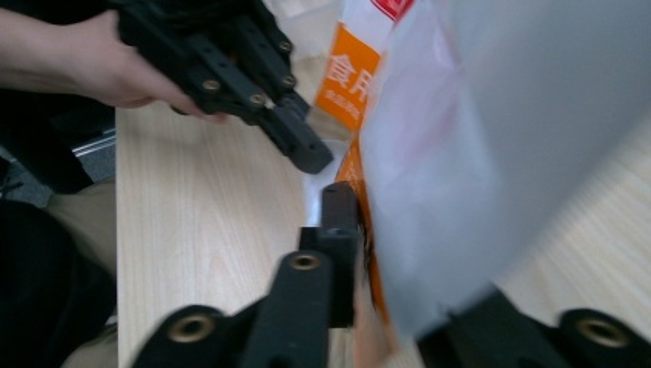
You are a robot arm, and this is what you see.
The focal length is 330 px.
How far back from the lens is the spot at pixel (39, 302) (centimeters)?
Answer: The spot at pixel (39, 302) appears at a camera distance of 27.1 centimeters.
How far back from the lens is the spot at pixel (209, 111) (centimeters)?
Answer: The spot at pixel (209, 111) appears at a camera distance of 17.4 centimeters.
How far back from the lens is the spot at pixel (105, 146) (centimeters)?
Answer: The spot at pixel (105, 146) appears at a camera distance of 121.2 centimeters.
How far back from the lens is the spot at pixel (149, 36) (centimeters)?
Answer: The spot at pixel (149, 36) appears at a camera distance of 15.8 centimeters.
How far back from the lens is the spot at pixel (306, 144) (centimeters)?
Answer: The spot at pixel (306, 144) appears at a camera distance of 17.0 centimeters.
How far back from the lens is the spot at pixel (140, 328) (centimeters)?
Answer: The spot at pixel (140, 328) appears at a camera distance of 21.1 centimeters.
